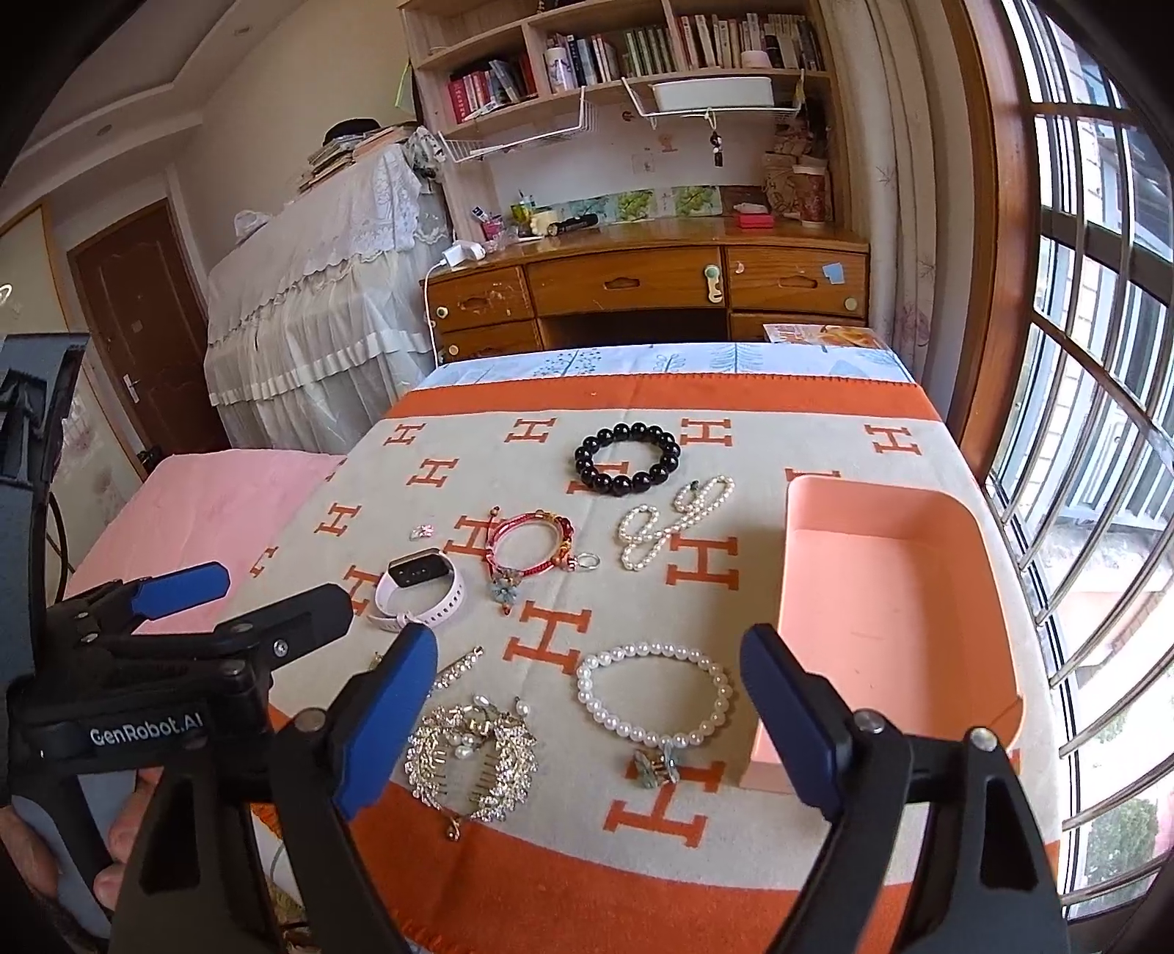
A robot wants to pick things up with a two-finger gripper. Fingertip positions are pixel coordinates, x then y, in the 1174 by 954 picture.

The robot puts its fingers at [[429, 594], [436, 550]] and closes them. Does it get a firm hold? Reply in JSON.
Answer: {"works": true}

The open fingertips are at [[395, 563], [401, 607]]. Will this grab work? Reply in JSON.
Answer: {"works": true}

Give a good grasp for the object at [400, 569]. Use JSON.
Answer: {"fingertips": [[368, 593], [474, 562]]}

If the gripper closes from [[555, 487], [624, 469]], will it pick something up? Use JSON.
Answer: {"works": true}

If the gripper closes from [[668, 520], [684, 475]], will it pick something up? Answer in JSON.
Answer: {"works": false, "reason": "misses"}

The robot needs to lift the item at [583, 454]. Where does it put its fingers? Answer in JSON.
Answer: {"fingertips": [[649, 456], [690, 449]]}

